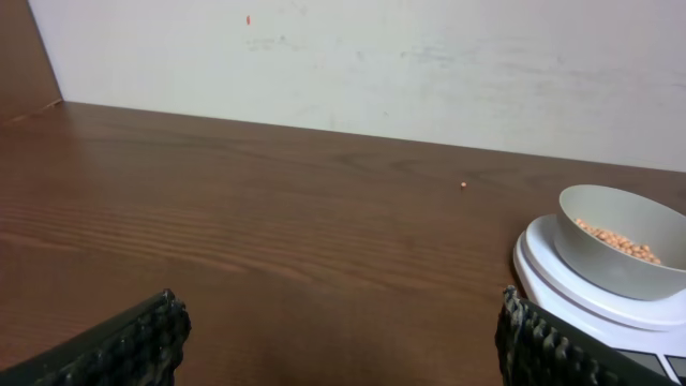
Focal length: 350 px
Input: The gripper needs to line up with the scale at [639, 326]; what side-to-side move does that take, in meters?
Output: 0.233 meters to the right
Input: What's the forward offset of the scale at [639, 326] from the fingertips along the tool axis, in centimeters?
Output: 12.8 centimeters
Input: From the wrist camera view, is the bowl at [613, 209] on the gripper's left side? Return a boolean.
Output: False
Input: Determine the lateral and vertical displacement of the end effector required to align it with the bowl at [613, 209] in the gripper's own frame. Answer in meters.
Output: 0.267 meters to the right / 0.093 meters down
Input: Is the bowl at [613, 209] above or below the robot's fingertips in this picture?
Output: Above
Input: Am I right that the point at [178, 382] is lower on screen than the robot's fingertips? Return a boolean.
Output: True
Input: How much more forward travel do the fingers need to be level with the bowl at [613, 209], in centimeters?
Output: 23.1 centimeters
